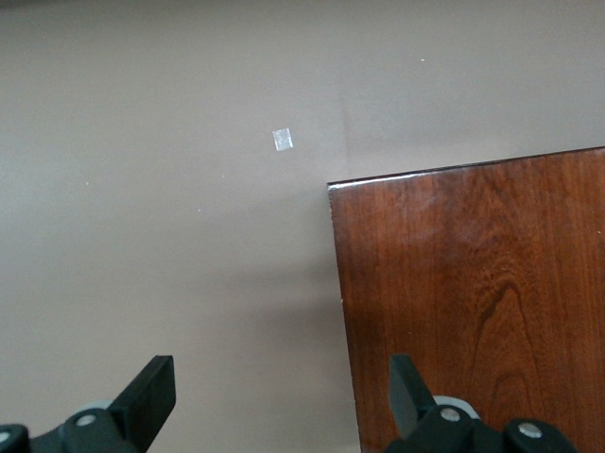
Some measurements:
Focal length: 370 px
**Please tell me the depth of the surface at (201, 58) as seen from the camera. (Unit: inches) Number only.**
20.9

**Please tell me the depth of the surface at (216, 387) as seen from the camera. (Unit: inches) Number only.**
22.9

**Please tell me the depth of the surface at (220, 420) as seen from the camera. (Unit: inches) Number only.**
23.1

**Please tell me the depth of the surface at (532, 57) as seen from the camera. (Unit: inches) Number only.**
19.9

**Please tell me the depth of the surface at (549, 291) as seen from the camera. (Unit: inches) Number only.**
13.2

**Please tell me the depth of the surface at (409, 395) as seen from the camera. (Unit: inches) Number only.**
4.7

